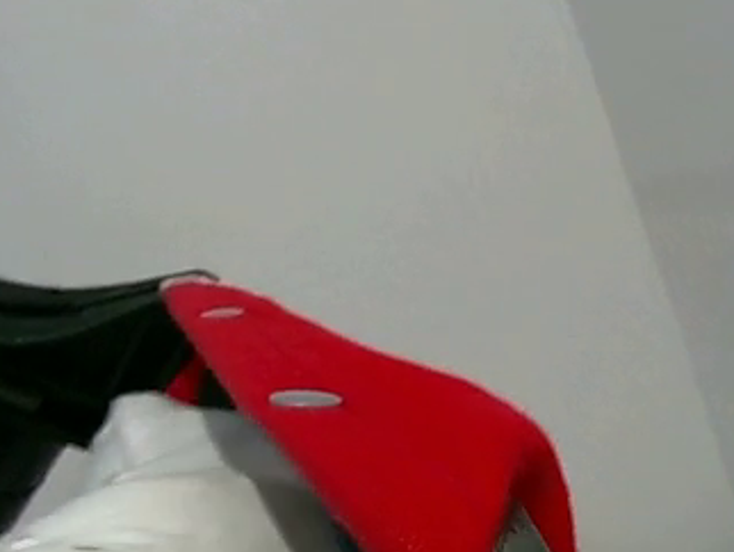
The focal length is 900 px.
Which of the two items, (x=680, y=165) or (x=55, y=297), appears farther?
(x=680, y=165)

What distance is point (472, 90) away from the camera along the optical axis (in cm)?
99.7

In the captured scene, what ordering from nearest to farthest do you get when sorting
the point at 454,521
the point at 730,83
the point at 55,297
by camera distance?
1. the point at 454,521
2. the point at 55,297
3. the point at 730,83

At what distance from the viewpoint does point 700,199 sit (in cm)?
97.3

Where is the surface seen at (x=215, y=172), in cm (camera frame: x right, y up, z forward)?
(-14.4, 9.8, 90.2)

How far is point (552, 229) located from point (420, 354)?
0.719ft

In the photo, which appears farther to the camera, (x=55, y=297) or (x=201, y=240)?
(x=201, y=240)

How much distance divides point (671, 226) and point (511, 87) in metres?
0.250

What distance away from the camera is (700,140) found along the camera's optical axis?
36.79 inches

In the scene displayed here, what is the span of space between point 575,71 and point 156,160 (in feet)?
1.584

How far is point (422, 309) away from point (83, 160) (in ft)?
1.206

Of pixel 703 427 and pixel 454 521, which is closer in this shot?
pixel 454 521

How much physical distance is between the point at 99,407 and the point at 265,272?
0.468 meters

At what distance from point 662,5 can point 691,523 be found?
66.3cm

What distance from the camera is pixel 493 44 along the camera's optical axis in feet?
3.288

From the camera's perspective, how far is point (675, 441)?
1127mm

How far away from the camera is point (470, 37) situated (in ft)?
3.257

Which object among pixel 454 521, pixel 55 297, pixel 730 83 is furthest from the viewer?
pixel 730 83

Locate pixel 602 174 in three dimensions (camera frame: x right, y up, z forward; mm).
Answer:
(283, 121, 1063)

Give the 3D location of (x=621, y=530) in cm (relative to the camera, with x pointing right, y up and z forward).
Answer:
(32.6, -32.7, 110.4)

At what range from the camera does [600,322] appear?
1.076 metres

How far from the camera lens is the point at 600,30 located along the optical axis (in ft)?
3.331

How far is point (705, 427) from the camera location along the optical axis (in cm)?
113.9
